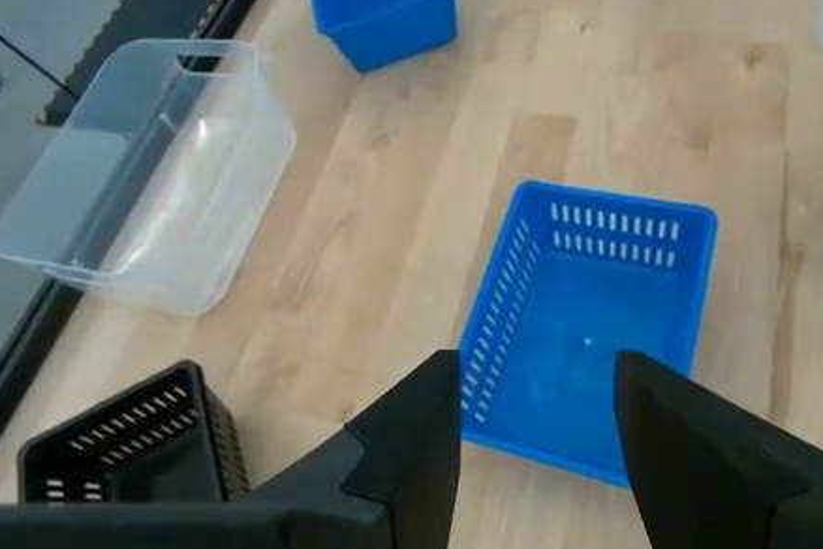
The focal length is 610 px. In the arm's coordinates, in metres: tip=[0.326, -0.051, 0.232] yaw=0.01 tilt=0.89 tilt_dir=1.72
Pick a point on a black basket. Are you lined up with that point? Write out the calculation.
Black basket: at (149, 448)
Spot straight below the gripper: (583, 541)
Error right in the picture ≈ -0.262 m
Error up in the picture ≈ 0.057 m
Picture right, in the arm's axes = (cos(yaw), sin(yaw)) = (cos(0.01), sin(0.01)) = (1.000, 0.010)
Picture up, in the arm's axes = (-sin(yaw), cos(yaw)) = (-0.010, 1.000)
Move = error right × picture right + error up × picture up = -0.262 × (1.000, 0.010) + 0.057 × (-0.010, 1.000) = (-0.263, 0.054) m
Goal = tip + move = (0.326, -0.051) + (-0.263, 0.054) = (0.063, 0.003) m
Distance to move = √((-0.263)² + 0.054²) = 0.268 m
Lined up (within 0.02 m)? 0.268 ≥ 0.02, so no
